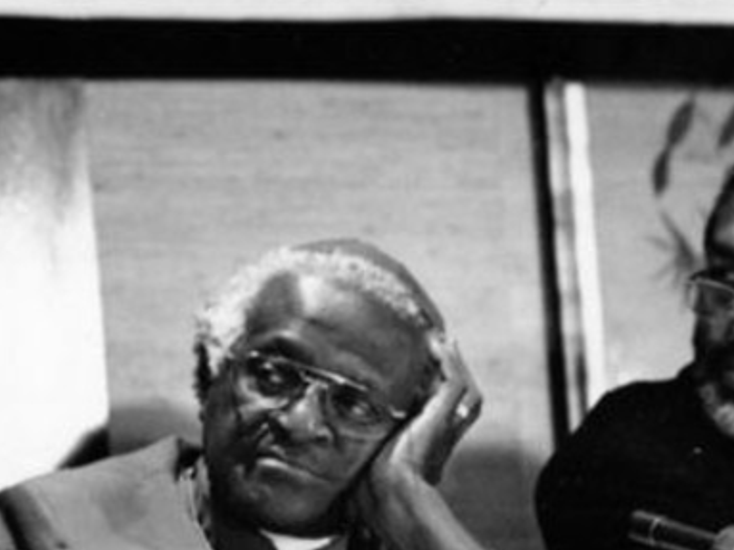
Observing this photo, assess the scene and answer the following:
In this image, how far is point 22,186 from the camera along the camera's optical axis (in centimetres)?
690

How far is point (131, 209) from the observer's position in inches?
278

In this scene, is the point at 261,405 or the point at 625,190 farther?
the point at 625,190

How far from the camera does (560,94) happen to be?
24.6 feet

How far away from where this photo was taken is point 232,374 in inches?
253

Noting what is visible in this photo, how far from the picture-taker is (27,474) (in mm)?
6791

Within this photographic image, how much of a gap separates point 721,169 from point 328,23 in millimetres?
564

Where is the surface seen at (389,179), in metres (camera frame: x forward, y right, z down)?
(7.31, 0.03, -0.11)

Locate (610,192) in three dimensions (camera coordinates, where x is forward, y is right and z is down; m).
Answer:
(7.51, 0.28, -0.09)

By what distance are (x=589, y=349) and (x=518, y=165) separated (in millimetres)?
226

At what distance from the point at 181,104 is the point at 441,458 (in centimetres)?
69

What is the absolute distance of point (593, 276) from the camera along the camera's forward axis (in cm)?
745

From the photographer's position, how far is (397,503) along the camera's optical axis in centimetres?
644

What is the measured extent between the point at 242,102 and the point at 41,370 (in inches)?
19.9

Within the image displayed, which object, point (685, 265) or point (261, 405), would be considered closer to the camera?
point (261, 405)

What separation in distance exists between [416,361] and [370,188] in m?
0.67

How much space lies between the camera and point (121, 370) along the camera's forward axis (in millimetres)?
6936

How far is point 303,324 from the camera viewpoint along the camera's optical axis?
6489 mm

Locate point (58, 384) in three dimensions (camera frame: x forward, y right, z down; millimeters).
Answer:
(6853, -322, 114)

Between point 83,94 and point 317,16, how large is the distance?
272 millimetres
